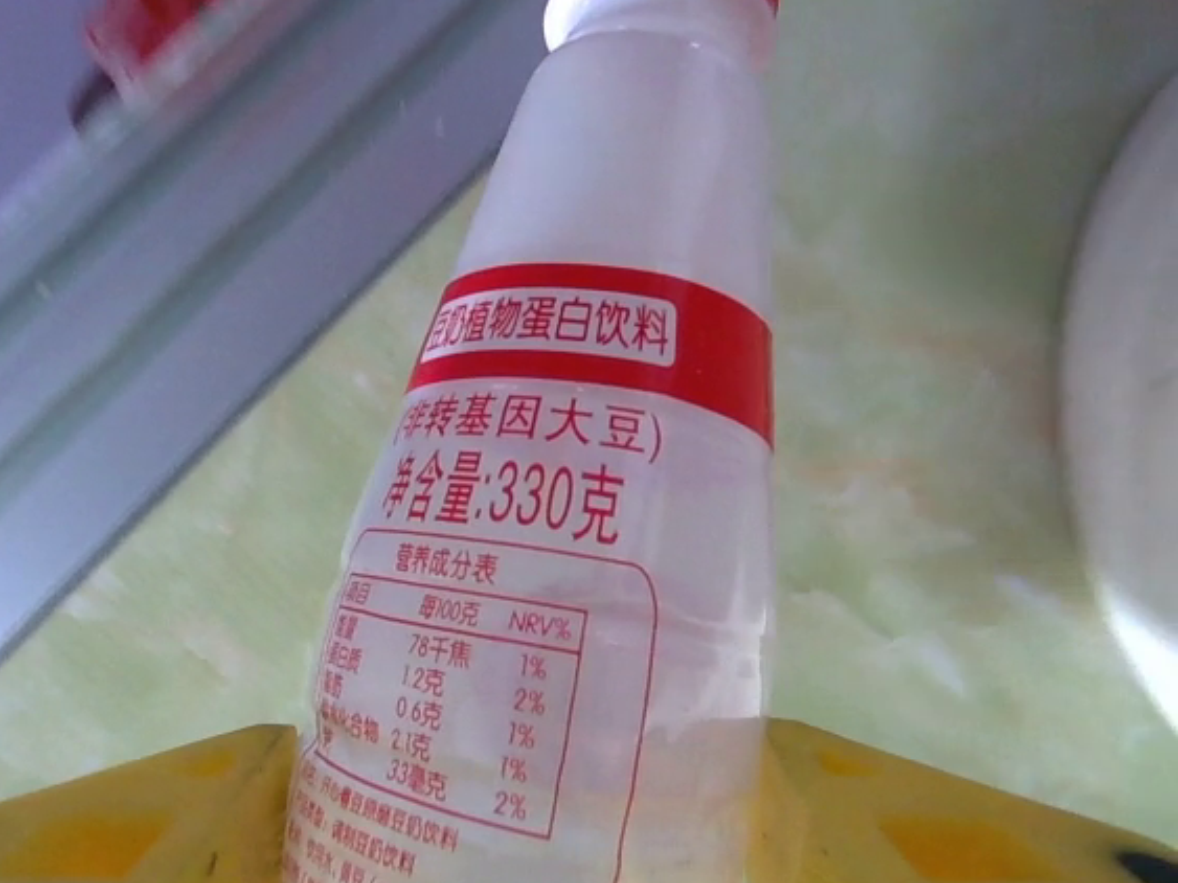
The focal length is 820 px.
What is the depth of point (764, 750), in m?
0.077
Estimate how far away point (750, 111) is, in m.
0.095
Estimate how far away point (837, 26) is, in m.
0.178
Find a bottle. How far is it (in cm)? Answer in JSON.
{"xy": [524, 781], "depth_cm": 6.4}
